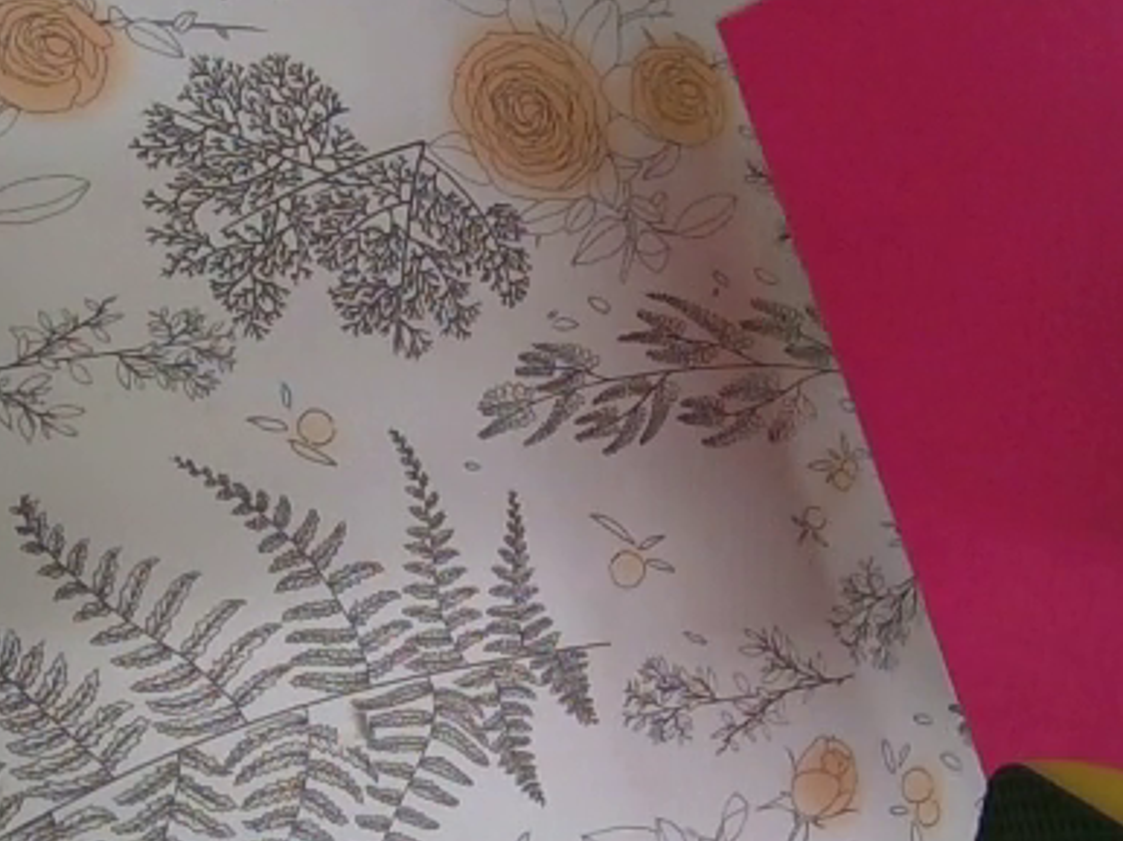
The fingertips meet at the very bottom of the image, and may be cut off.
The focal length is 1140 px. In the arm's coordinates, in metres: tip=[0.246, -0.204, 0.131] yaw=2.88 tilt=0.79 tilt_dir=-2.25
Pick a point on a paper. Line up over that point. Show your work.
Paper: pixel (1045, 257)
Spot straight below the gripper: (166, 758)
Error right in the image ≈ 0.120 m
Error up in the image ≈ 0.075 m
Image right, in the arm's axes = (cos(yaw), sin(yaw)) = (cos(2.88), sin(2.88)) = (-0.966, 0.259)
Image up, in the arm's axes = (-sin(yaw), cos(yaw)) = (-0.259, -0.966)
Move = error right × image right + error up × image up = 0.120 × (-0.966, 0.259) + 0.075 × (-0.259, -0.966) = (-0.135, -0.041) m
New position = tip + move = (0.246, -0.204) + (-0.135, -0.041) = (0.111, -0.245) m
Length of the move = √((-0.135)² + (-0.041)²) = 0.141 m
Lined up already (within 0.02 m)? 0.141 ≥ 0.02, so no
